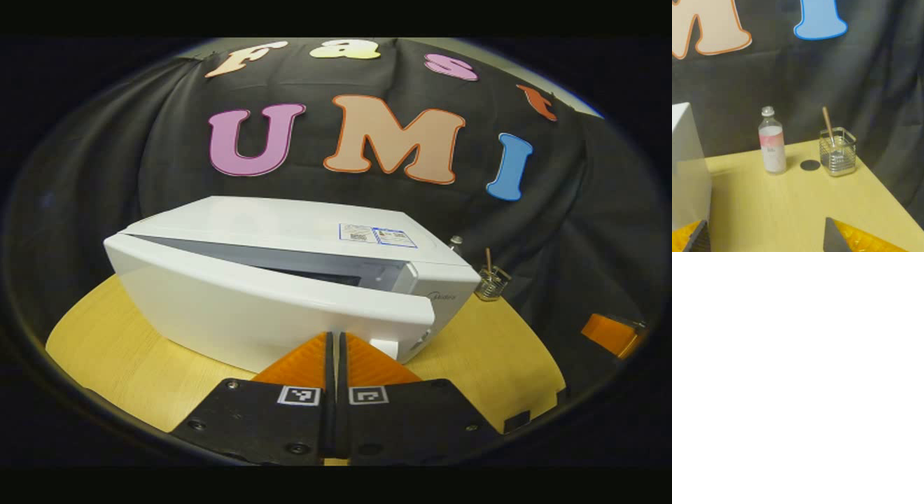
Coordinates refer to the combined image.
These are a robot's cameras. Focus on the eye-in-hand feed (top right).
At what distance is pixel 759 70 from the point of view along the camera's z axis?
60.8 cm

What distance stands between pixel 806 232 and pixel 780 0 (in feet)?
1.993

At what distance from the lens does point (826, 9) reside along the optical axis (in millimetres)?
571

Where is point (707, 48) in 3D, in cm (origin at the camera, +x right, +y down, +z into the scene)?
(-22.6, -22.7, 54.4)

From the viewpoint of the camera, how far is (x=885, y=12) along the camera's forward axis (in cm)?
60.0

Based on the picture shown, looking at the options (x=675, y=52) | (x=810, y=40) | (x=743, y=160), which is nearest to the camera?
(x=675, y=52)

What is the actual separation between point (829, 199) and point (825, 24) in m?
0.500

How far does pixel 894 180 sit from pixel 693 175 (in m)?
0.758

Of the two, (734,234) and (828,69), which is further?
(828,69)

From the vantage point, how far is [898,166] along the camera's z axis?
846 millimetres

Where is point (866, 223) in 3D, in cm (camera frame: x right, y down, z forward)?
(13.8, 21.1, 41.1)

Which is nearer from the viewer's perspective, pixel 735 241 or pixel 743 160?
pixel 735 241

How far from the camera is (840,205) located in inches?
18.50

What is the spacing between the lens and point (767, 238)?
39.3cm

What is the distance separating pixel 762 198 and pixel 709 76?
1.234 feet

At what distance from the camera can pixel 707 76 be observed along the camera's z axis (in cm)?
57.8

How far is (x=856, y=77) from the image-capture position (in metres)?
0.673
